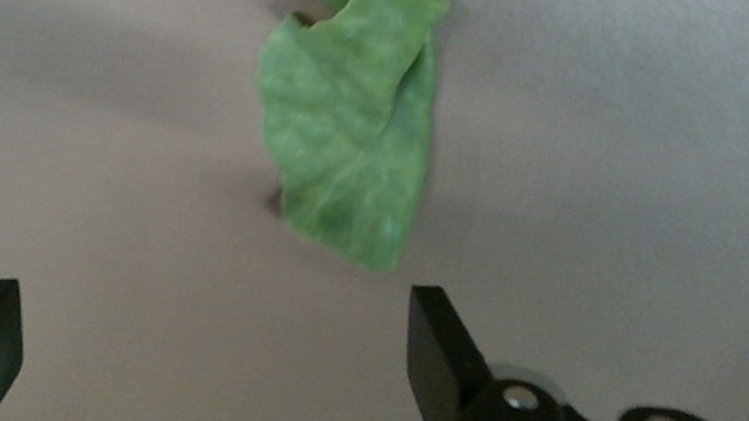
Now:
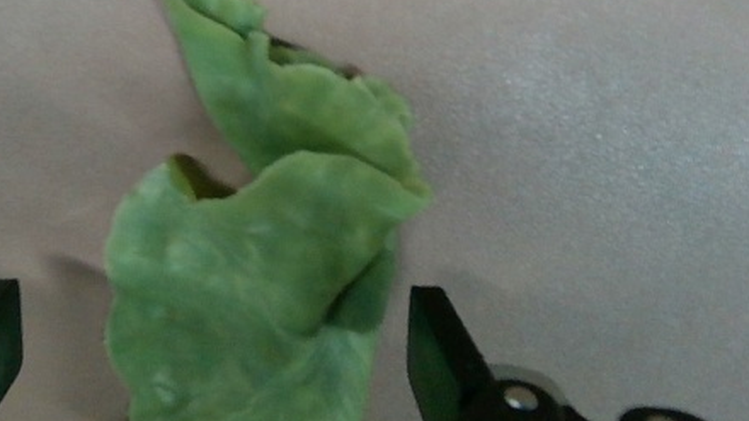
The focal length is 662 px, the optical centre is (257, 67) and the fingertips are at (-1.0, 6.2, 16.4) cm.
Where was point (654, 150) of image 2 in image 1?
out of view
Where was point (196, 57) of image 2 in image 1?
out of view
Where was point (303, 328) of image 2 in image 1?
[383, 99]
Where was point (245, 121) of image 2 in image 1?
out of view
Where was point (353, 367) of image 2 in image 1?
[418, 122]
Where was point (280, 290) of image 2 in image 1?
[367, 75]
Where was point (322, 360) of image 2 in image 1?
[397, 120]
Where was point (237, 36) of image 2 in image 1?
out of view
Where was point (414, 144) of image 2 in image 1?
out of view
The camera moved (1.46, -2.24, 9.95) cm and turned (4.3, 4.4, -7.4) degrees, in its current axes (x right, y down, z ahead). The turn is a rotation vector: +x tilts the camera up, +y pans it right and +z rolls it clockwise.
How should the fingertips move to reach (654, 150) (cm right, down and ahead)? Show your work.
In image 1: out of view, so can't triangulate
Depth by eye ≈ 15.9 cm
Right of the camera = (x − centre x) × depth / focal length = (654 − 257) × 15.9 / 662 = 9.5 cm
Down from the camera = (y − centre y) × depth / focal length = (150 − 67) × 15.9 / 662 = 2.0 cm
From the fingertips = (right, down, depth) − fingertips = (9.5, 2.0, 15.9) − (-1.0, 6.2, 16.4) = (10.5, -4.2, -0.5) cm
Between the fingers? no
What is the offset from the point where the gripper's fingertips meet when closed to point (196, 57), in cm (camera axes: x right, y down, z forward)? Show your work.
In image 1: out of view, so can't triangulate
Depth by eye ≈ 15.0 cm
Right of the camera = (x − centre x) × depth / focal length = (196 − 257) × 15.0 / 662 = -1.4 cm
Down from the camera = (y − centre y) × depth / focal length = (57 − 67) × 15.0 / 662 = -0.2 cm
From the fingertips = (right, down, depth) − fingertips = (-1.4, -0.2, 15.0) − (-1.0, 6.2, 16.4) = (-0.4, -6.4, -1.4) cm
Between the fingers? no
